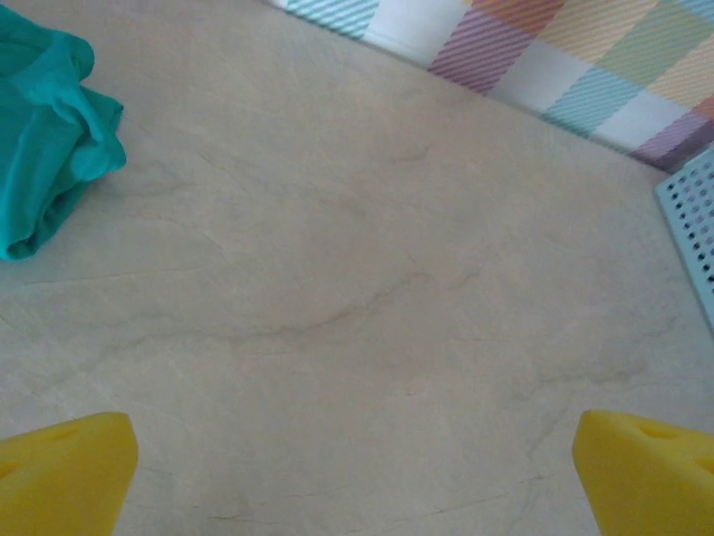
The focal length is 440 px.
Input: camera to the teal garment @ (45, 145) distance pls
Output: approximately 24.6 cm
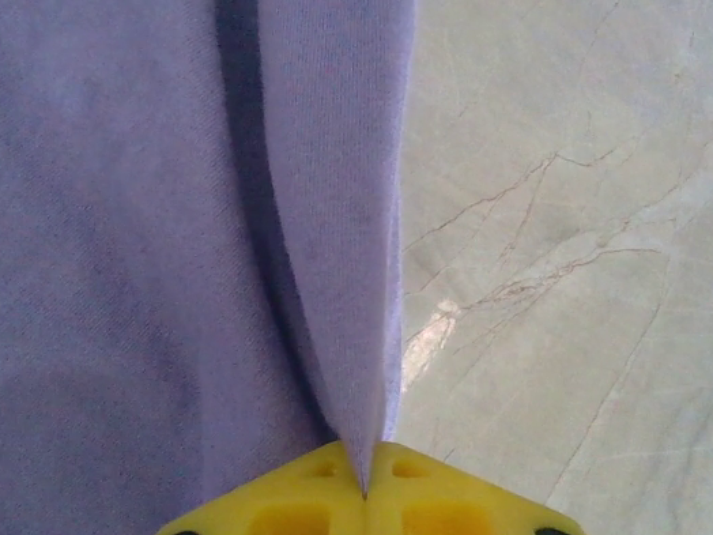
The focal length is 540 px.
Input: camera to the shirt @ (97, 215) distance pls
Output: approximately 11.6 cm
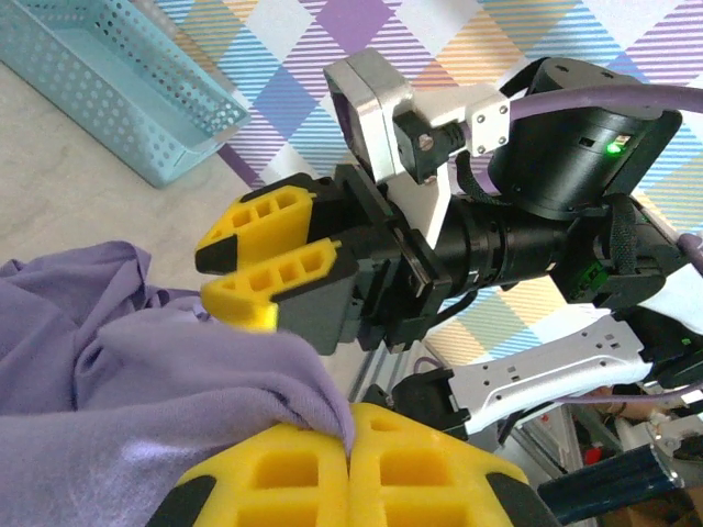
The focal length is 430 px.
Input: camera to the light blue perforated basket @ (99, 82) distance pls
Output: approximately 49.1 cm
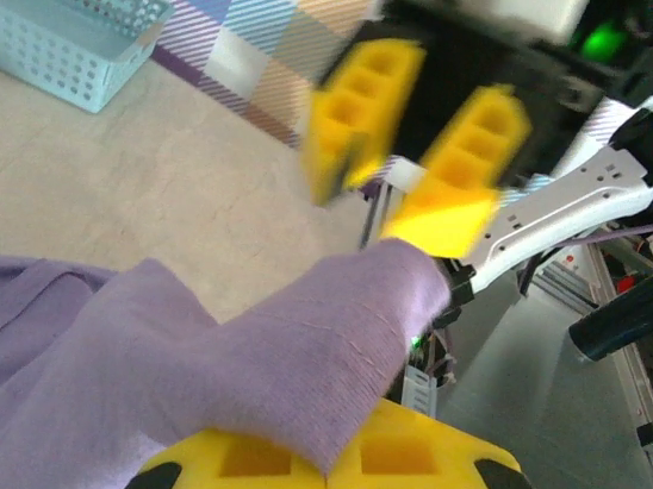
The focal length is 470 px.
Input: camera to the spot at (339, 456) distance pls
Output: approximately 6.5 cm
